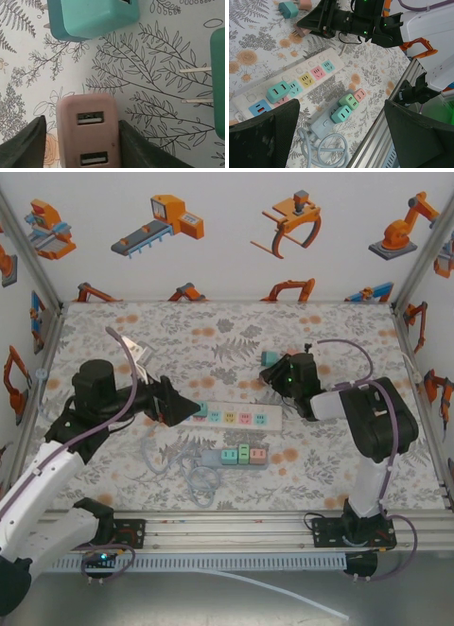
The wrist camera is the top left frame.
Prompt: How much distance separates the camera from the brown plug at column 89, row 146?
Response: Looks like 12.3 centimeters.

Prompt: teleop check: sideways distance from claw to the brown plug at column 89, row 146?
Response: 0.5 centimeters to the right or so.

